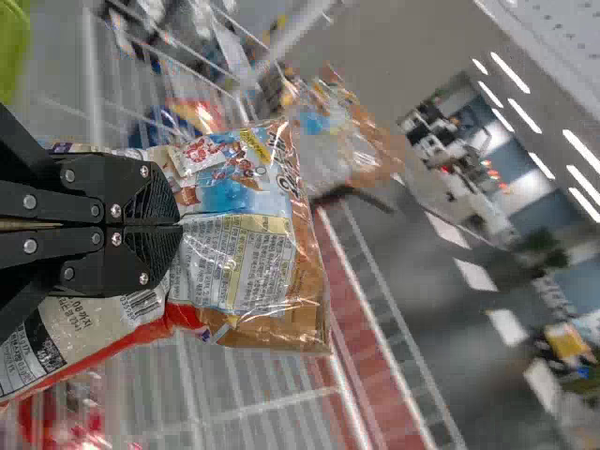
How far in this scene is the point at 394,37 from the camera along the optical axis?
75.91 inches

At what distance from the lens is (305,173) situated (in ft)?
1.329

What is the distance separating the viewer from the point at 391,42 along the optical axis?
1.949m

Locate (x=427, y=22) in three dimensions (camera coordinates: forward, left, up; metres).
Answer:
(1.895, -0.635, 1.037)

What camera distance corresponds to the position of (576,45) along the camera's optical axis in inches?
13.17

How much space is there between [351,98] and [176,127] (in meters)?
0.265

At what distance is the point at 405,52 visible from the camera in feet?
6.582

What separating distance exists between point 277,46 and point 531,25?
1.204ft

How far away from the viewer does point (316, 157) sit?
1.324 feet

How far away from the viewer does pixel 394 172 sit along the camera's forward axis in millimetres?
392

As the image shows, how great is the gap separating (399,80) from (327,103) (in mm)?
1935

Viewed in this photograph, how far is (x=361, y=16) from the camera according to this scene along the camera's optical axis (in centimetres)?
186.2

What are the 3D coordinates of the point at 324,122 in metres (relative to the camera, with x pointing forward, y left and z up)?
(0.412, -0.023, 0.112)

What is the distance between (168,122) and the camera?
1.774 ft

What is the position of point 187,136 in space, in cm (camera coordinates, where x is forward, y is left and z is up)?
(53.5, 17.0, 12.6)
